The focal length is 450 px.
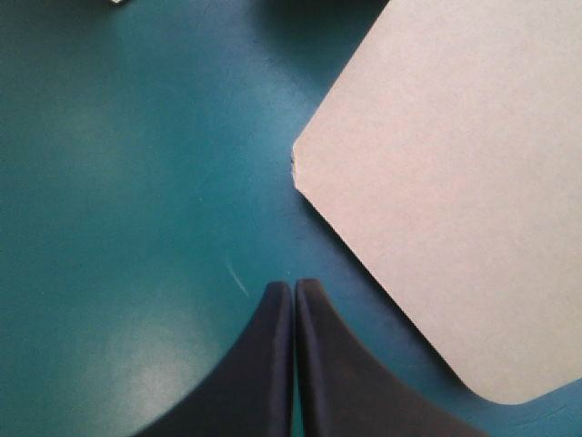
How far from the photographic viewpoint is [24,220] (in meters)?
0.21

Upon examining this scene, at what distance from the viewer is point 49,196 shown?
215mm

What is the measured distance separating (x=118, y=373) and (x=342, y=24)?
0.19 metres

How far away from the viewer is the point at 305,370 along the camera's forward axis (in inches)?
3.50

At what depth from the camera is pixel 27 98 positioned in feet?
0.75

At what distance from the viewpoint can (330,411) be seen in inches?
2.48

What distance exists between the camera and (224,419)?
6.2cm

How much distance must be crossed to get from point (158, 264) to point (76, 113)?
8.8 cm

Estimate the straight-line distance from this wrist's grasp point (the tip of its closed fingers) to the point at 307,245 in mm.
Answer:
78

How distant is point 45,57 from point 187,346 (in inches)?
6.44

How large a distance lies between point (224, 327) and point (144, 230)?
0.06m

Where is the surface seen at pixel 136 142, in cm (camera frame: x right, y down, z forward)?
(-7.2, -2.6, 21.7)

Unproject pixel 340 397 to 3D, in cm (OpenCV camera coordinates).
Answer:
(0.8, 3.0, 6.7)

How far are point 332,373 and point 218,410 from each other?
0.02 meters

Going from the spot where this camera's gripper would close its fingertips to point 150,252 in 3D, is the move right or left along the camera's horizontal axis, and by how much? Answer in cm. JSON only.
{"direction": "left", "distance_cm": 6.3}

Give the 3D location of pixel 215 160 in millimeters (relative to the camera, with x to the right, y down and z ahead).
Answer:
(-33, -17, 211)

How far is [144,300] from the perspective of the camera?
0.20 m

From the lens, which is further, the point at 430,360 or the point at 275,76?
the point at 275,76

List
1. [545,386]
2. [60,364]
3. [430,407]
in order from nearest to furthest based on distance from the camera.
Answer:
[430,407] → [545,386] → [60,364]

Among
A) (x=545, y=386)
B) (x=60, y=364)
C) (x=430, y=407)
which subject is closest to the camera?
(x=430, y=407)

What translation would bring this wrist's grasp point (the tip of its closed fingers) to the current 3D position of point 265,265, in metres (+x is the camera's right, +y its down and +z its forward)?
(-0.011, -0.001, 0.076)

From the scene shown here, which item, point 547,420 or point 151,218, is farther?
point 151,218

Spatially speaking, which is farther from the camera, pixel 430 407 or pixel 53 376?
pixel 53 376

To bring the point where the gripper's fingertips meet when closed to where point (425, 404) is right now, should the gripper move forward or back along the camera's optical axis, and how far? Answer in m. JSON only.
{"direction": "back", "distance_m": 0.055}

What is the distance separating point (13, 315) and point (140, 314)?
59mm

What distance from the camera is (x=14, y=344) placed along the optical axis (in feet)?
0.66

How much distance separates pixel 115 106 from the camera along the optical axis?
22.3cm
